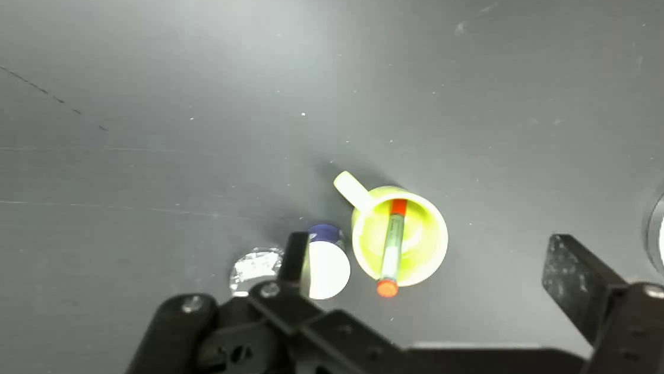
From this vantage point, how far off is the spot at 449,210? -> Roughly 487 millimetres.
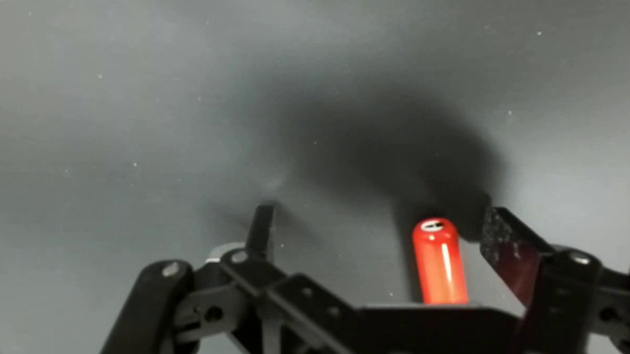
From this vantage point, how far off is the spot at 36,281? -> Roughly 186 millimetres.
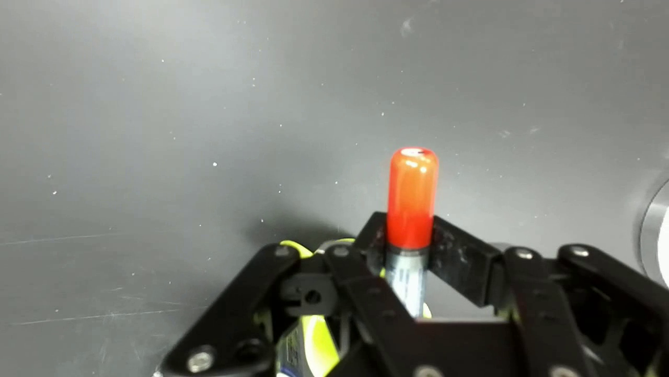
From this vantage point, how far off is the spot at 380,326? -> Roughly 84 millimetres.
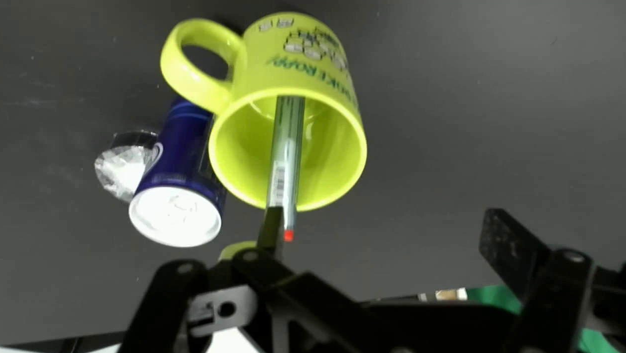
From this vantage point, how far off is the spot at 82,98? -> Roughly 281 millimetres.
